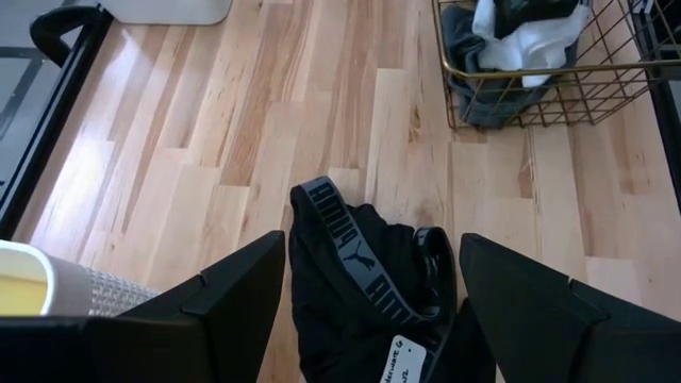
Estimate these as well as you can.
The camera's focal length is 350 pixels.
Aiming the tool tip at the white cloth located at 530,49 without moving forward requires 17.8 centimetres right and 7.5 centimetres up.
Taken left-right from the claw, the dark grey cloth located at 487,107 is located 14.8 centimetres right.
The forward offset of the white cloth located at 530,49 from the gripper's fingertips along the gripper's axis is 27.7 centimetres.
